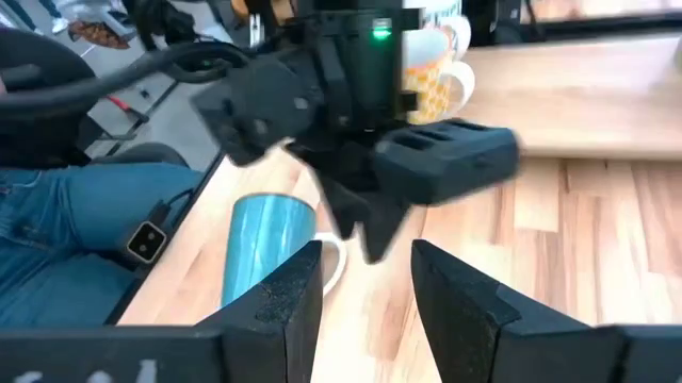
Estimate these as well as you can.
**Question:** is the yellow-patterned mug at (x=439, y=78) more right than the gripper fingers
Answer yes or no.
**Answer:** Yes

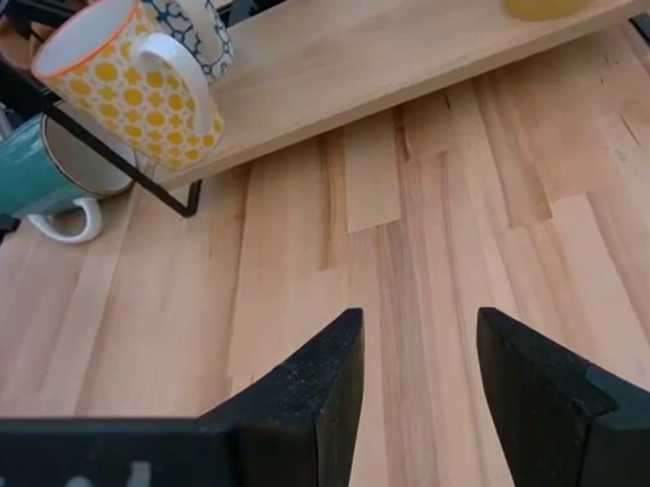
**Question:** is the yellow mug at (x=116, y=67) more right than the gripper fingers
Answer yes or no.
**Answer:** No

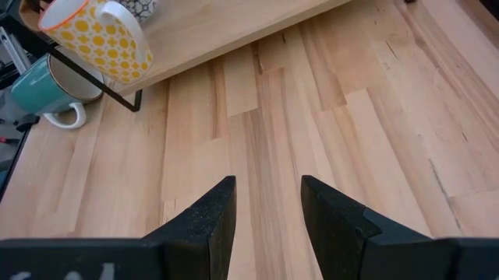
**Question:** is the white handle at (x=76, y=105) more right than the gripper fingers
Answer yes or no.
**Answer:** No

